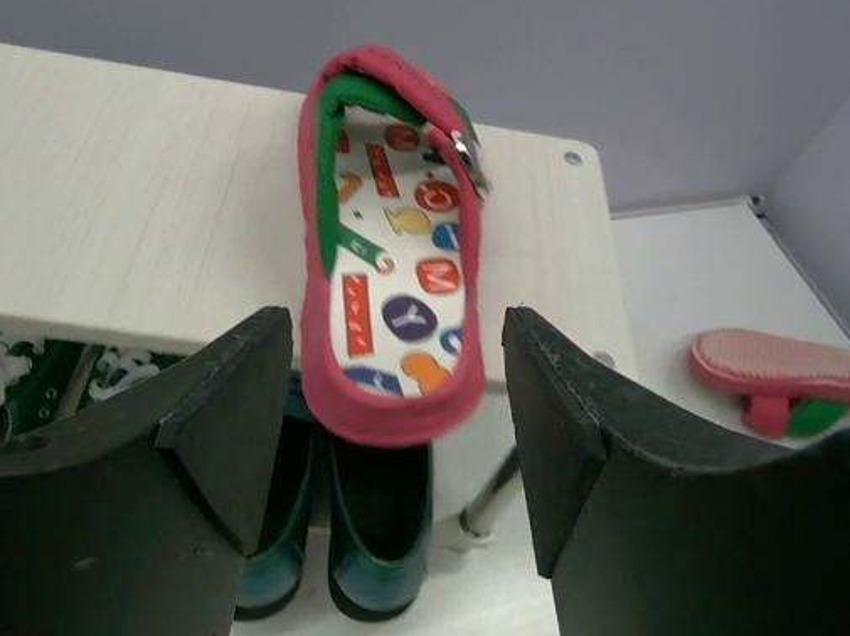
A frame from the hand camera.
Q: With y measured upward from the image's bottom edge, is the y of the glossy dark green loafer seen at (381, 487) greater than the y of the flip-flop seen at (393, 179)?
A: no
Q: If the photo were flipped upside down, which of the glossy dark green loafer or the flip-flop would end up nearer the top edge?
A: the glossy dark green loafer
